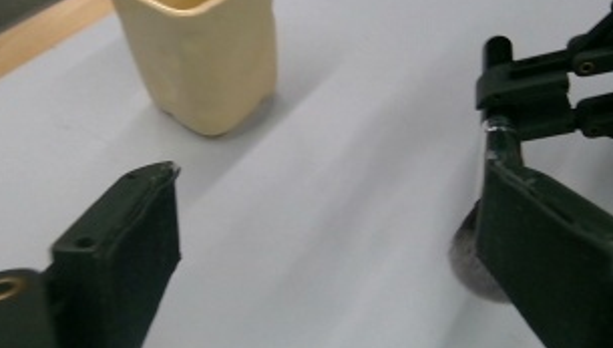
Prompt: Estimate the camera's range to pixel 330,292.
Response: 257 millimetres

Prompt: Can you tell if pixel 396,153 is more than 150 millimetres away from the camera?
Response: yes

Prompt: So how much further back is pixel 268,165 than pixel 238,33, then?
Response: 45 millimetres

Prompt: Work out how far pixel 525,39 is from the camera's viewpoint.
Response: 392 millimetres

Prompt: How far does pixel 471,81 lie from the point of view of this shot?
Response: 361 millimetres

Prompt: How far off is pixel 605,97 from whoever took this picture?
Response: 210 millimetres

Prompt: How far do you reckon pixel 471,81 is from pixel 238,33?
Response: 201 millimetres

